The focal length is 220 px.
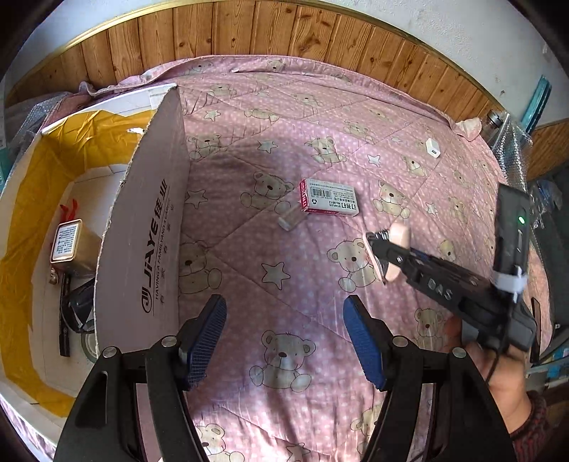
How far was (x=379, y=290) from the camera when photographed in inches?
8.79

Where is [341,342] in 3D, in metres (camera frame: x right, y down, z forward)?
(0.057, 0.100, 0.193)

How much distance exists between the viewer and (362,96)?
452 mm

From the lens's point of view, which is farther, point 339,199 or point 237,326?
point 339,199

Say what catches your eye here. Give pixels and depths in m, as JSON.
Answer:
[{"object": "pink bedspread", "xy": [284, 269], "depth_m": 0.219}, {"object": "cardboard box", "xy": [142, 242], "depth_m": 0.118}, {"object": "staple box", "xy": [328, 202], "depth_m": 0.241}]

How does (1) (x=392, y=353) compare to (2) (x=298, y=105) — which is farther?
(2) (x=298, y=105)

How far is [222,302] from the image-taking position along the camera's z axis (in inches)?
4.42

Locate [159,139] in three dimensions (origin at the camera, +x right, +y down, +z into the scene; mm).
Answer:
(-99, -80, 138)

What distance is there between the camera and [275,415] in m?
0.150

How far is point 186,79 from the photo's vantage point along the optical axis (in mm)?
361

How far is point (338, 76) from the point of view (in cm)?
43.5

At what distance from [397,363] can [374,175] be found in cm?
29.8

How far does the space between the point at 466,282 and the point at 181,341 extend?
178 mm

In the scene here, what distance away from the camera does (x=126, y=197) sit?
97 mm

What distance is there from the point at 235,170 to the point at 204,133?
98 mm

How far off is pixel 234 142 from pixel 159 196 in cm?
17.9

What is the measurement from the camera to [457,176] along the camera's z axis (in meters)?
0.374

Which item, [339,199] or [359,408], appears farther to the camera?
[339,199]
